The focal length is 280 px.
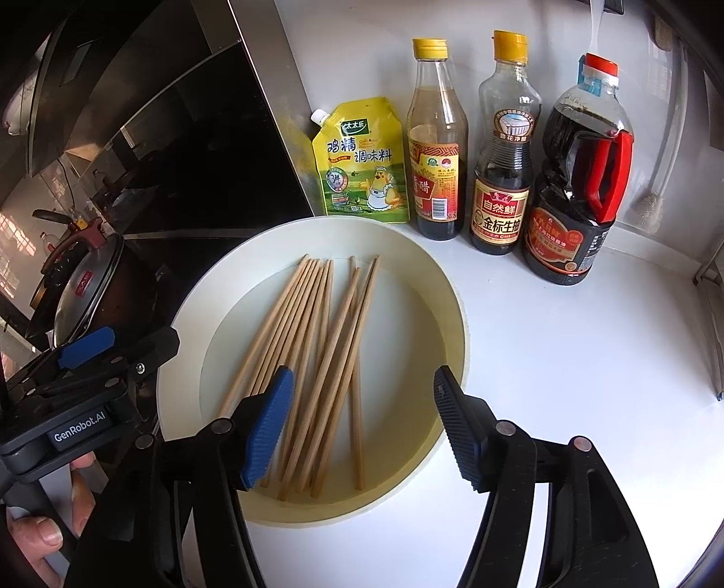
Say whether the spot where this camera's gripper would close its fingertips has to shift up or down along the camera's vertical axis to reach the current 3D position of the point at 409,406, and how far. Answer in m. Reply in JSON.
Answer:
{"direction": "down", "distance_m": 0.045}

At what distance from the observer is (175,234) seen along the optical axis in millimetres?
518

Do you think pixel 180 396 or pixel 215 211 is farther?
pixel 215 211

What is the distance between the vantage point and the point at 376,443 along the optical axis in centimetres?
20.6

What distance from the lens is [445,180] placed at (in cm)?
26.2

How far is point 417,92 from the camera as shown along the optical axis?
206mm

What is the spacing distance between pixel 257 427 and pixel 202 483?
0.090 feet

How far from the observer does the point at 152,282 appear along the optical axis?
1.025ft

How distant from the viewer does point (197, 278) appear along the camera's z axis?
40.9 cm

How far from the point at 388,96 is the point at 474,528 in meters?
0.45

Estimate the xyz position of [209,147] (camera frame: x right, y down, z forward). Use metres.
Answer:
(-0.215, -0.223, 0.296)

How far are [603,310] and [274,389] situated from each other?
351 millimetres

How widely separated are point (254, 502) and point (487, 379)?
0.23 meters

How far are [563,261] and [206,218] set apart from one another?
1.838 feet

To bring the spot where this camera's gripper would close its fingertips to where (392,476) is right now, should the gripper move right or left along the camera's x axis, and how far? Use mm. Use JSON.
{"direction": "right", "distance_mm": 22}

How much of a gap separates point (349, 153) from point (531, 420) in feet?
1.22

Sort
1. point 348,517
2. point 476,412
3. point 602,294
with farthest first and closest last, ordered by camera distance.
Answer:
point 602,294, point 348,517, point 476,412

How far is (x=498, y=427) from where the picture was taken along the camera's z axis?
7.1 centimetres

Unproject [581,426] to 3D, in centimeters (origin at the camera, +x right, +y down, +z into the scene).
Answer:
(20.8, 11.3, 18.7)

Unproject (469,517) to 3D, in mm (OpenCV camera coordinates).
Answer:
(89, 176, 173)

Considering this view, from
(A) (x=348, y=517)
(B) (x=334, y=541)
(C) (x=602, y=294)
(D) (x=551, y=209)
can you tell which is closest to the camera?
(A) (x=348, y=517)

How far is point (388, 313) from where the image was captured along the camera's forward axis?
0.27 metres

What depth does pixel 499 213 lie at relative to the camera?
0.26 meters

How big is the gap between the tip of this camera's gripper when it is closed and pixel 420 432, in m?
0.11

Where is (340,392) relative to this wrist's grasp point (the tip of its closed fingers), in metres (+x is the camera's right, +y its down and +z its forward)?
(-0.020, 0.035, 0.100)

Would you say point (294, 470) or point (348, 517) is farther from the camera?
point (294, 470)
